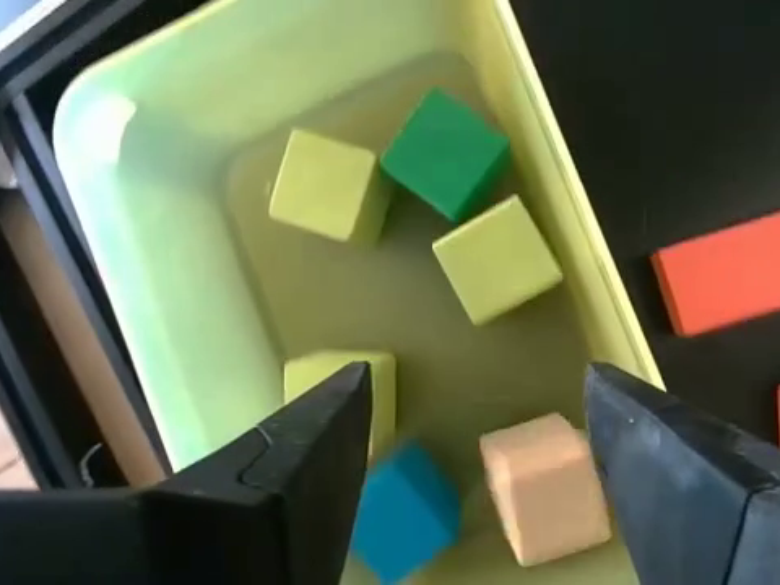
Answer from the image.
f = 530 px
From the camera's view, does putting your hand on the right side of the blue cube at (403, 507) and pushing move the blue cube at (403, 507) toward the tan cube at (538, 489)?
no
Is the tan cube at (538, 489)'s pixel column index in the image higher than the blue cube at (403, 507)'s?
yes
